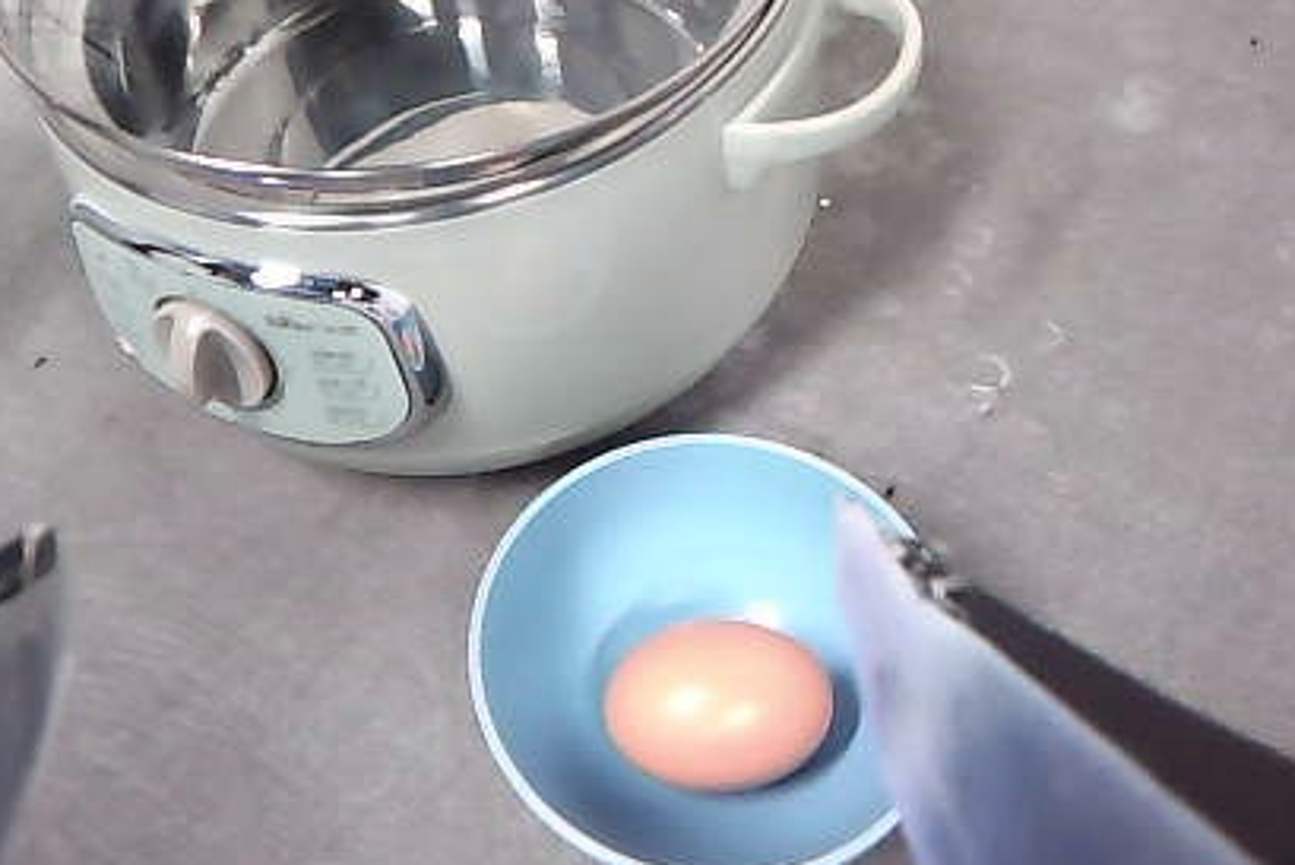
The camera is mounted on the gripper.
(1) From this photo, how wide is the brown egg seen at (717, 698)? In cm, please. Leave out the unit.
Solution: 4.2
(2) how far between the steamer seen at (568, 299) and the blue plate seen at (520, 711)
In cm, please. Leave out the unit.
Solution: 10.8
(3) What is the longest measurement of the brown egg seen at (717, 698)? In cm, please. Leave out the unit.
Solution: 5.9
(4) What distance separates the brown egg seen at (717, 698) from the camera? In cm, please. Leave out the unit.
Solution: 36.4
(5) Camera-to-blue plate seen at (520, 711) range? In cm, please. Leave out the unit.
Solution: 36.9
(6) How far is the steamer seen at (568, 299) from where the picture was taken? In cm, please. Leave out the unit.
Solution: 37.8
